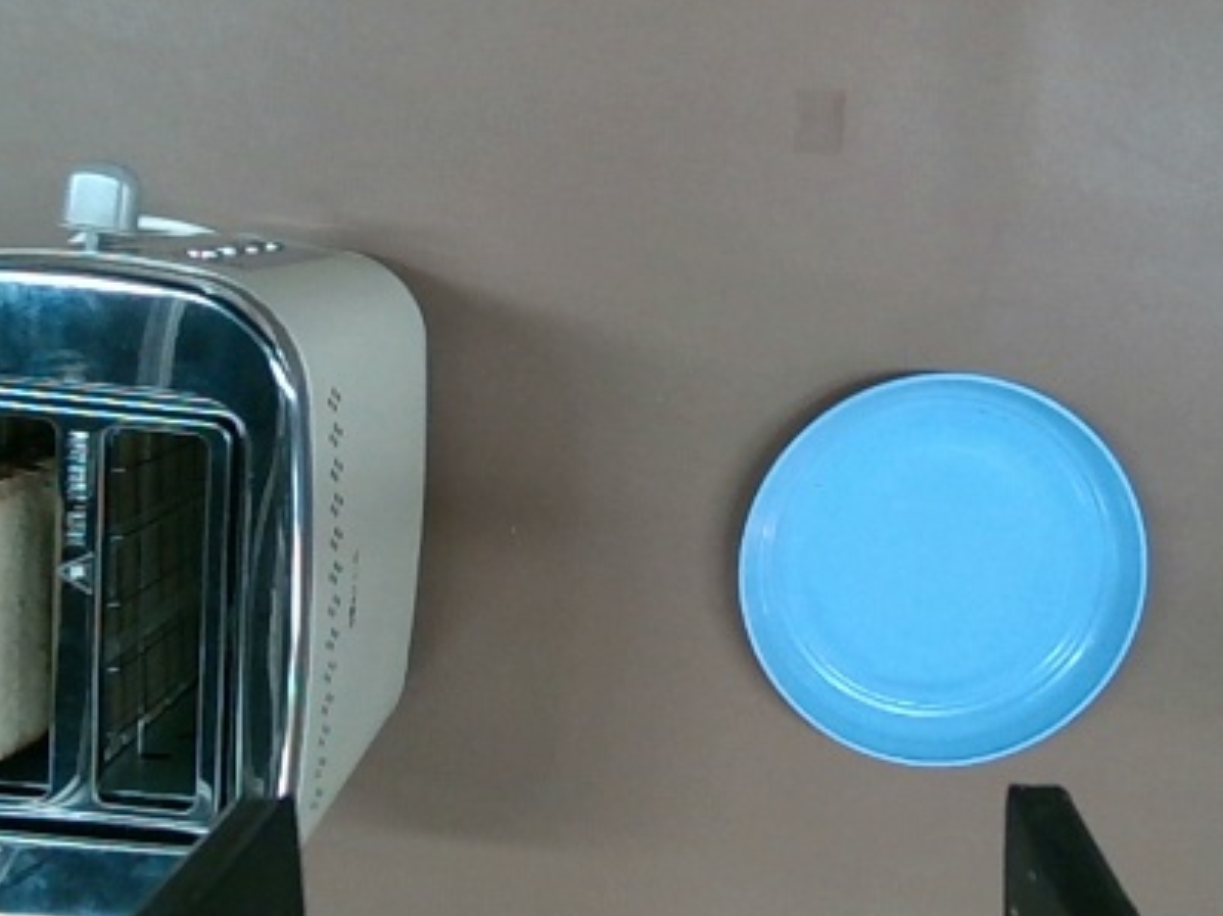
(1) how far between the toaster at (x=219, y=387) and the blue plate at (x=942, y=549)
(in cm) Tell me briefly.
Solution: It comes to 35 cm.
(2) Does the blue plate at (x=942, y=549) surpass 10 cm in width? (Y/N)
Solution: Y
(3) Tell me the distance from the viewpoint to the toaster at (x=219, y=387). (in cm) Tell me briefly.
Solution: That's 40 cm.
